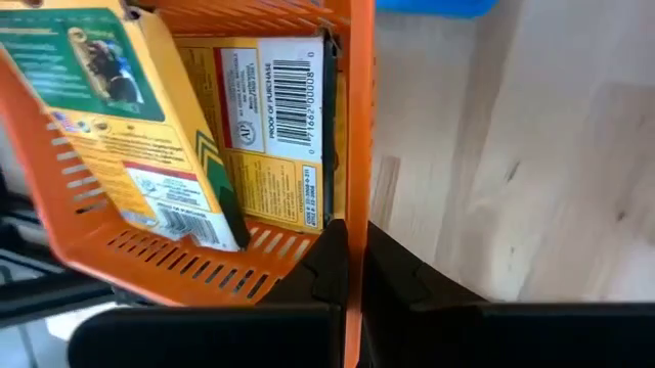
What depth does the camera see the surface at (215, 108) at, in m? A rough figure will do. 0.15 meters
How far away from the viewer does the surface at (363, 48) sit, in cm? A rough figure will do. 7 centimeters
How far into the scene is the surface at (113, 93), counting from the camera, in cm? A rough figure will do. 13 centimeters
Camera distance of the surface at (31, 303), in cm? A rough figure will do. 20 centimeters
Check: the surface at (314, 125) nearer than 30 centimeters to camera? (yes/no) Yes
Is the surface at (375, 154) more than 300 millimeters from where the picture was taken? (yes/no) No
